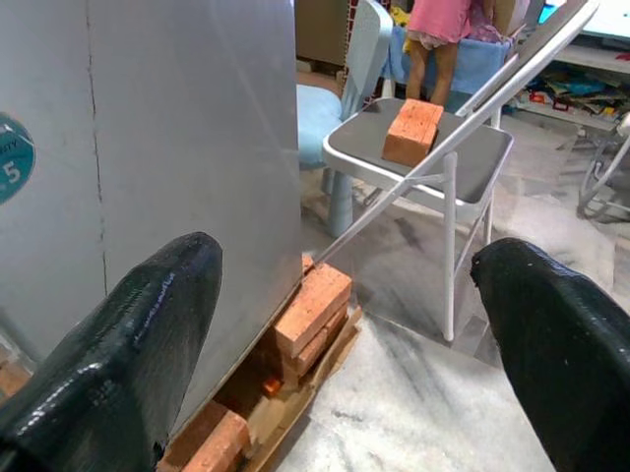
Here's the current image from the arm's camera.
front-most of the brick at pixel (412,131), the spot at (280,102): the spot at (280,102)
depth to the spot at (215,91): 44.1 cm
